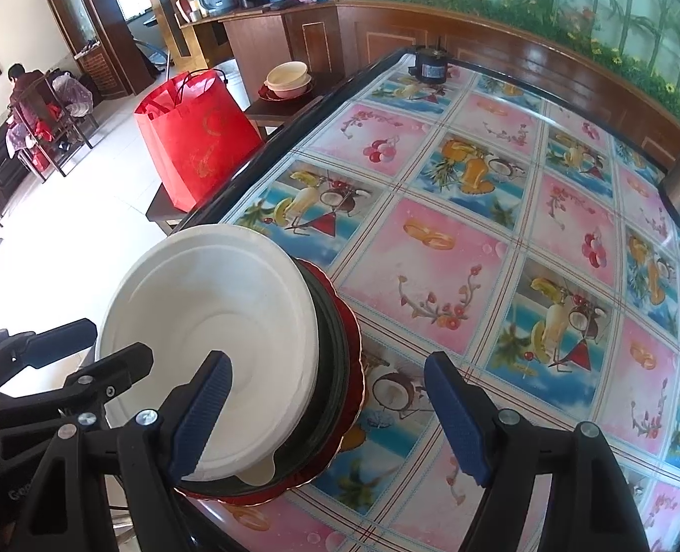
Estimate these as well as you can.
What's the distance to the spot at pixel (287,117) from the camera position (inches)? about 34.7 in
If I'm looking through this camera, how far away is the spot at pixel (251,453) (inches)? about 4.7 in
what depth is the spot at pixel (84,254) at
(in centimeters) about 132.4 cm
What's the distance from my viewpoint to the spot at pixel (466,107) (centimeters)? about 40.1 cm
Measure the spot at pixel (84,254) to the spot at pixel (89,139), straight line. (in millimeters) about 1798 mm
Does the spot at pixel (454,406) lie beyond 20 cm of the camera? no
